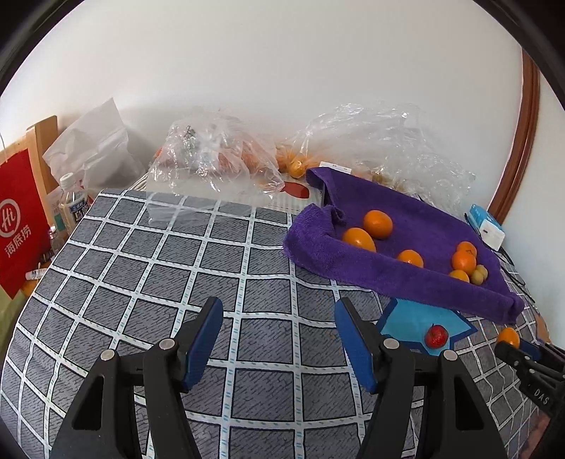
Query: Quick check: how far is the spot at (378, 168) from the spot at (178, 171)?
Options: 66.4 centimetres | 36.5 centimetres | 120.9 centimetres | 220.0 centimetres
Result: 36.5 centimetres
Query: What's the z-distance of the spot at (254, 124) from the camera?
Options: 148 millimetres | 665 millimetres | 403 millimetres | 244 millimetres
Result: 403 millimetres
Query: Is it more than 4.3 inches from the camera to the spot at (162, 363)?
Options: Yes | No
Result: No
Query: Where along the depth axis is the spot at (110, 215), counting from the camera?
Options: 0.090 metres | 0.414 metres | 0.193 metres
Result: 0.193 metres
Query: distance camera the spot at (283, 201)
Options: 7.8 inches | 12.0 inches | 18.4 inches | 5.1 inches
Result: 12.0 inches
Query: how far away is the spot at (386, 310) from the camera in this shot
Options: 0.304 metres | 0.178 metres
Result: 0.178 metres
